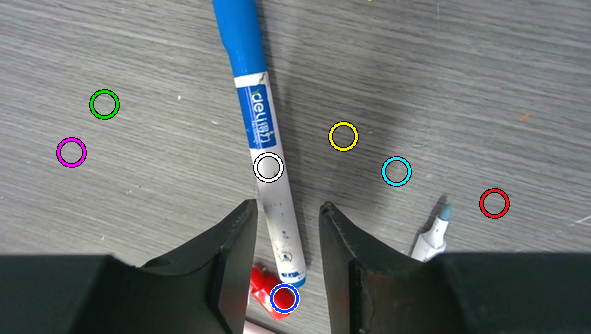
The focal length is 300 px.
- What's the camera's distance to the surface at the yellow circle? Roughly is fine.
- 14 centimeters
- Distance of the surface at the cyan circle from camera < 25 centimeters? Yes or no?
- yes
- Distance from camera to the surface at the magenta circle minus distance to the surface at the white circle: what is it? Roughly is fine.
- 4 centimeters
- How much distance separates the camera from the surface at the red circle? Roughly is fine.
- 14 centimeters
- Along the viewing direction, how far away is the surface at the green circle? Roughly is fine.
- 16 centimeters
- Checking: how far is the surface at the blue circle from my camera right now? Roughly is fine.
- 17 centimeters
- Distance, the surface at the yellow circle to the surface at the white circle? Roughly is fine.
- 4 centimeters
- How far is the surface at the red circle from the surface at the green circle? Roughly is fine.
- 20 centimeters
